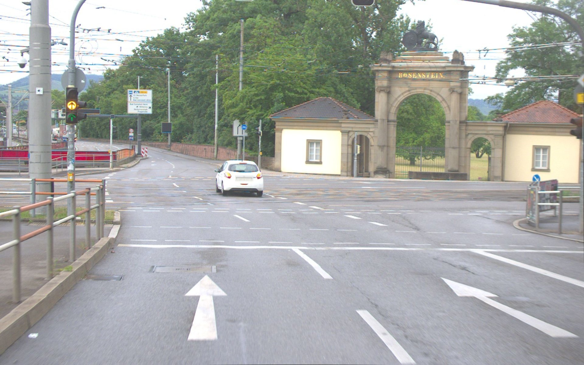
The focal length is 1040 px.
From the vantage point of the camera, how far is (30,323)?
938cm

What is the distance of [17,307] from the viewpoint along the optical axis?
10.6 metres

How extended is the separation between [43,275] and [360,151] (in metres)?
61.6

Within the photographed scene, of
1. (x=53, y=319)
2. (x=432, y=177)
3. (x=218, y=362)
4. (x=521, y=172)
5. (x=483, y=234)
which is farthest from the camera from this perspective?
(x=521, y=172)

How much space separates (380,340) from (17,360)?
10.7 feet

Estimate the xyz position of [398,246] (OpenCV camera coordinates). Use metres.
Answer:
(2.18, 1.36, 21.07)

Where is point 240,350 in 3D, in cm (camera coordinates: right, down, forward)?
(-43, 148, 906)

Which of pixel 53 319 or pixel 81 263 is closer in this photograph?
pixel 53 319

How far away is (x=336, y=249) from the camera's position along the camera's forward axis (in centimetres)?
1988

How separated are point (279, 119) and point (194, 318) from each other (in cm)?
6679

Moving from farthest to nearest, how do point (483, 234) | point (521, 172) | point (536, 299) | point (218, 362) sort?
1. point (521, 172)
2. point (483, 234)
3. point (536, 299)
4. point (218, 362)

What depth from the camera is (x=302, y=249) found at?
19.6 metres

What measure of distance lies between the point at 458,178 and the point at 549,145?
1069 cm

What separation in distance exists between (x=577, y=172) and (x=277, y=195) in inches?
1281

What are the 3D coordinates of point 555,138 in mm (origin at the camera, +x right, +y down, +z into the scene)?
(18260, -2751, 71682)

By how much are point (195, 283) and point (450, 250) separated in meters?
8.08

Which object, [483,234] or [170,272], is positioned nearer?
[170,272]

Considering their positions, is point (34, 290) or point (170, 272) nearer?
point (34, 290)

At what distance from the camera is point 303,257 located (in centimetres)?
1791

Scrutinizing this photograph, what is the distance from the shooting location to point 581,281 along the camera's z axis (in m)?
15.0

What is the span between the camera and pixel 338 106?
78292 mm

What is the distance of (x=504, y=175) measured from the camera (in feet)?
234

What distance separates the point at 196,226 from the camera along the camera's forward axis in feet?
84.6
